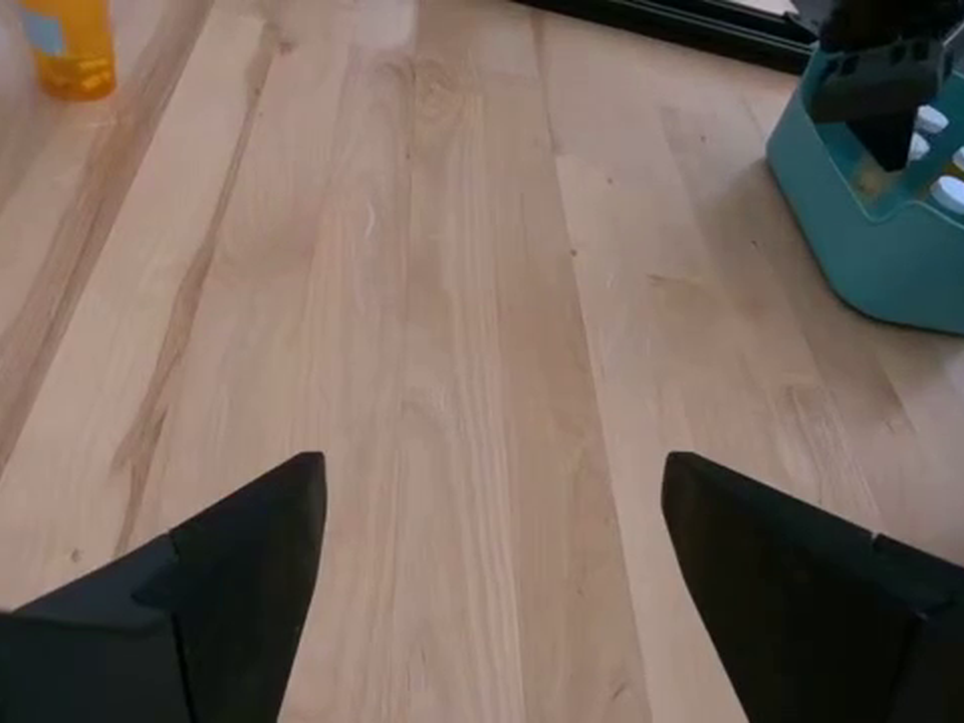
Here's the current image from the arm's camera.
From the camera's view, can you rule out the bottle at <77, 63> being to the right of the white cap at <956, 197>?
yes
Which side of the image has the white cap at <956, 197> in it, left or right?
right
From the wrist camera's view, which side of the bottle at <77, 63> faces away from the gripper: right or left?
left
